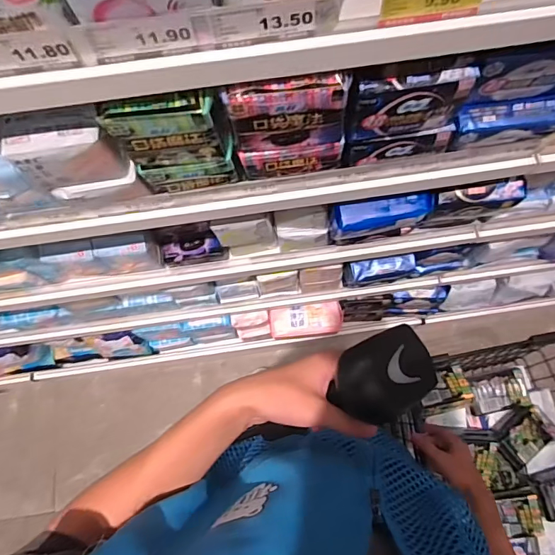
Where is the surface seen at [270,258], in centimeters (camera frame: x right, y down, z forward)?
(-1.3, -3.7, 89.1)

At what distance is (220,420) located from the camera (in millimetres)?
359

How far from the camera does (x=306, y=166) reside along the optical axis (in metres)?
0.585

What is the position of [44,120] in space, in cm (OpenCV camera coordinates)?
(-24.6, -16.6, 49.5)

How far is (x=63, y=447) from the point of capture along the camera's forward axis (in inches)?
65.22

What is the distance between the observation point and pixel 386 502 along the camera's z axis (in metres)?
0.343

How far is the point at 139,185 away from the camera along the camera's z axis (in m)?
0.596

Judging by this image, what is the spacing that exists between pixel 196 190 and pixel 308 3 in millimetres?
301

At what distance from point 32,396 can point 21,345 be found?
0.523m

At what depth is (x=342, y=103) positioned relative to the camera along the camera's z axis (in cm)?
46.4

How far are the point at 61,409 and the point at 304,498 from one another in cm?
164.8

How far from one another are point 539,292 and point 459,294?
259mm

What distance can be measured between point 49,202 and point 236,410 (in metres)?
0.428

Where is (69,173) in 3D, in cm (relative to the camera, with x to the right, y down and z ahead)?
(-24.0, -12.0, 53.4)

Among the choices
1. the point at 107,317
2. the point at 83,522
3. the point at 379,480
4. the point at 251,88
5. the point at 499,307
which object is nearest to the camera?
the point at 83,522

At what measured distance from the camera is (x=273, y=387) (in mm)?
355

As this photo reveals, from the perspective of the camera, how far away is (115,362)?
149.2cm

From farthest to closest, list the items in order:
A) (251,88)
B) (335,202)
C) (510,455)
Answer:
(510,455) > (335,202) > (251,88)

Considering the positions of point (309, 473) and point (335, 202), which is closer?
point (309, 473)

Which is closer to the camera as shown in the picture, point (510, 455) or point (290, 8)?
point (290, 8)

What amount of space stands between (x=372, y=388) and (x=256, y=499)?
0.398 feet

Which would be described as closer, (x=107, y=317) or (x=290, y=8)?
(x=290, y=8)

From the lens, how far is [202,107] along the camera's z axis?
45.2 cm
